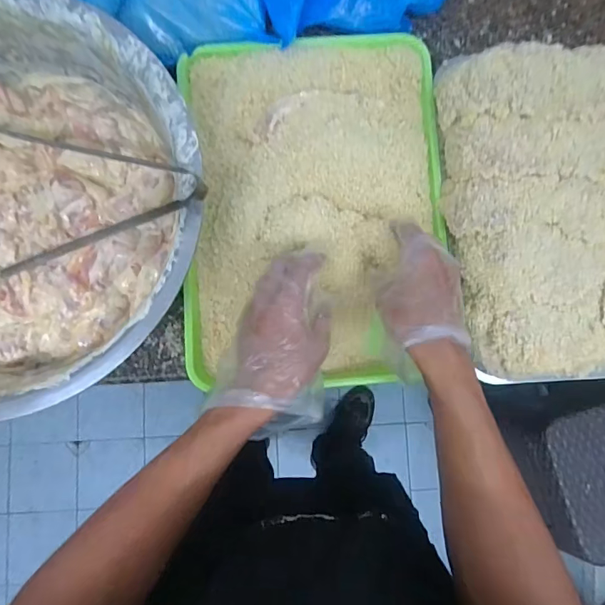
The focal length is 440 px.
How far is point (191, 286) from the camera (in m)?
0.453
